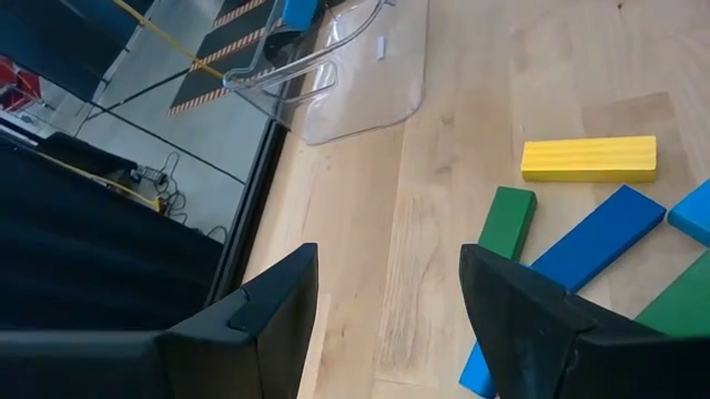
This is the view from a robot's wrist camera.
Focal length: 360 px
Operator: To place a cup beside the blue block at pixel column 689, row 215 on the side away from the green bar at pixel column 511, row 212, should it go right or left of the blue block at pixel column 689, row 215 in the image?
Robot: right
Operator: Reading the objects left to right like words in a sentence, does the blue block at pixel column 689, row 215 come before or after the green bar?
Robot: after
